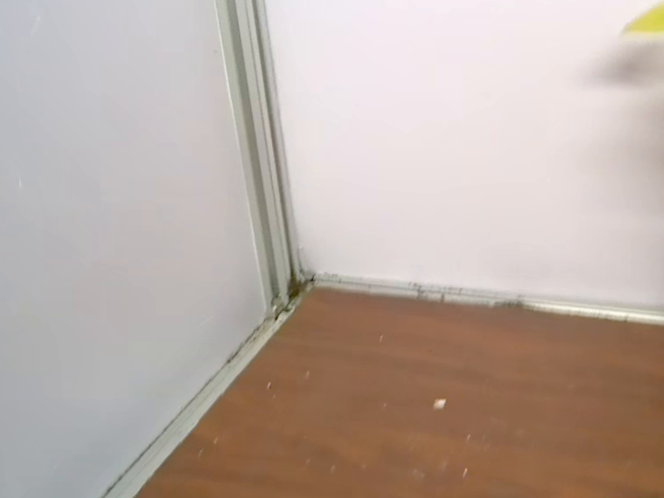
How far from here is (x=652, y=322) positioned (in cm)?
45.3

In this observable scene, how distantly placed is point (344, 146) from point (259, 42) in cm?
11.4

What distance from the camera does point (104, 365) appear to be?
40.9cm

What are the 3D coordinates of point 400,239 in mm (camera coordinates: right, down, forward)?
(70, -7, 565)

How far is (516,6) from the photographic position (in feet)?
1.462

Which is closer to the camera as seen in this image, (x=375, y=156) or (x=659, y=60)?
(x=659, y=60)

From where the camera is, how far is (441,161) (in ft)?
1.706

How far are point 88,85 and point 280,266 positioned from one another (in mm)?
243

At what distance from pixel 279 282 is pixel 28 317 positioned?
249 millimetres

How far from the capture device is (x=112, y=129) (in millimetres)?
409

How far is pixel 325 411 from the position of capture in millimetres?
411

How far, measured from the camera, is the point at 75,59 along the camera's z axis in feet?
1.245

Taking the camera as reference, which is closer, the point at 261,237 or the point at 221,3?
the point at 221,3

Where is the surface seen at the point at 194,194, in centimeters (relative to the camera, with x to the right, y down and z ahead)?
(-10.4, -3.9, 48.1)

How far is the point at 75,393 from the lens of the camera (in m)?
0.390

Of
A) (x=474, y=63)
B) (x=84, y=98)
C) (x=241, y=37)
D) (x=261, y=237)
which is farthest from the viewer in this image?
(x=261, y=237)

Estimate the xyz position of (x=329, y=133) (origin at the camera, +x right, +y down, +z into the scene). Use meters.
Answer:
(0.002, -0.100, 0.554)

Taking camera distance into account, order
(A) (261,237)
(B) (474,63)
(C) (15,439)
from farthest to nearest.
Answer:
(A) (261,237) → (B) (474,63) → (C) (15,439)

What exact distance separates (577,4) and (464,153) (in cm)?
14.5

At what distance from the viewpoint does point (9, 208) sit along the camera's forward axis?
1.139ft

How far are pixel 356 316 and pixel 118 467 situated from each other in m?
0.211

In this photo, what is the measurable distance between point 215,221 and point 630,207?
346 millimetres

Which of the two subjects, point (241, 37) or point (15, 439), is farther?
point (241, 37)
